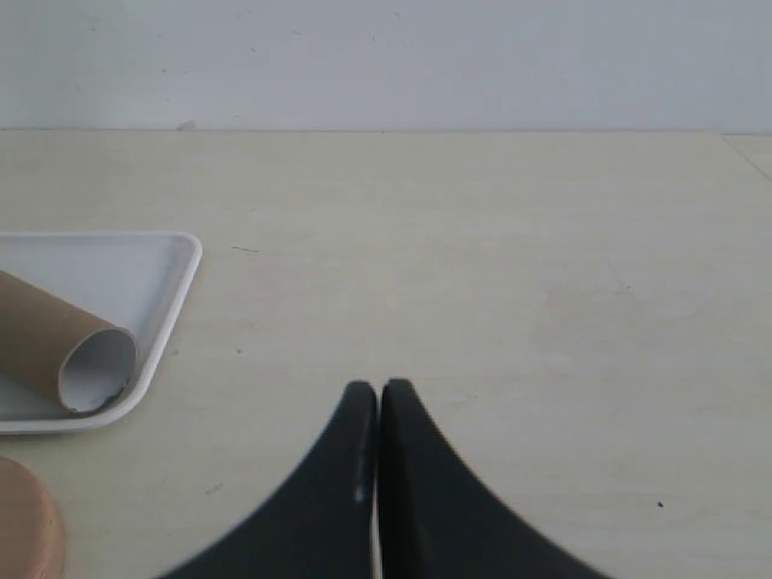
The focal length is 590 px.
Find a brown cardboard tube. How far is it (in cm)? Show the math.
Pixel: (63, 352)
Endpoints: (34, 389), (74, 306)
Size in pixels = √((74 − 34)² + (389 − 306)²) = 92 px
Actual size ≈ 4.9 cm
Distance from the camera = focal length × actual size ÷ size in pixels = 590 × 4.9 ÷ 92 = 31.4 cm
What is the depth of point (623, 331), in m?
0.392
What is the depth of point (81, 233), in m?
0.485
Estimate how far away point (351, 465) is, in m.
0.084
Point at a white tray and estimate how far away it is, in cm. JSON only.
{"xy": [133, 276], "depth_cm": 44.3}
